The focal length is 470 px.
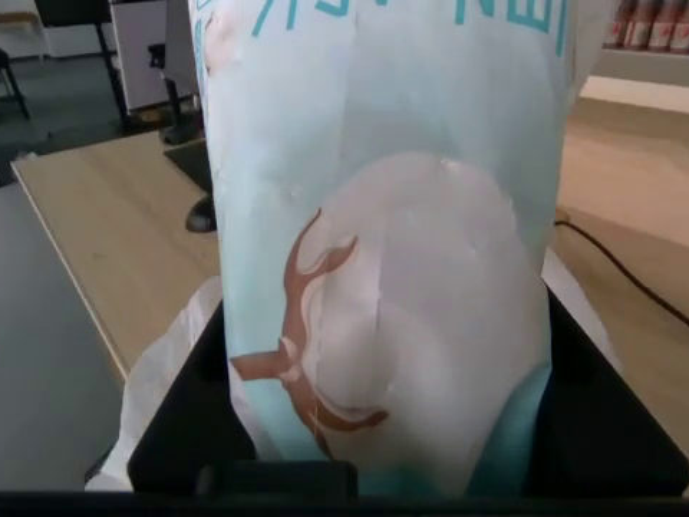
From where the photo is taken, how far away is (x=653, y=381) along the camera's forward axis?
388 millimetres

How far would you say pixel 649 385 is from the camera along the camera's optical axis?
38.5 cm

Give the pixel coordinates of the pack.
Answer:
(385,289)

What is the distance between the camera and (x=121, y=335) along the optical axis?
428mm

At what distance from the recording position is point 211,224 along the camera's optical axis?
0.59 m

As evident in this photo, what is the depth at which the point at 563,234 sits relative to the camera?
547 mm

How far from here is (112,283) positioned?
500 millimetres

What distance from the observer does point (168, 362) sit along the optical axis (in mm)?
290

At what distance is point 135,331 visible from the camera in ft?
1.42

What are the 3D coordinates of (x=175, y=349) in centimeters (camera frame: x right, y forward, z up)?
(-10.8, 30.1, -5.9)
